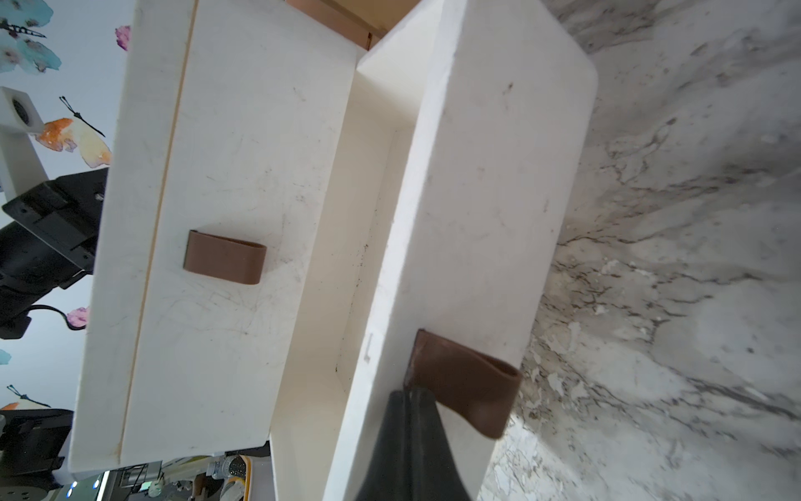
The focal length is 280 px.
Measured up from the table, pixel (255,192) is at 19.1 centimeters.
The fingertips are 13.7 centimeters off the table.
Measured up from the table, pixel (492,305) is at 10.6 centimeters.
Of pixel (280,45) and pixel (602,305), pixel (602,305) is lower.
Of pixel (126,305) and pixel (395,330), pixel (395,330) is lower.
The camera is 19.5 centimeters above the table.
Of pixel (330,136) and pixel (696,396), pixel (696,396) is lower.
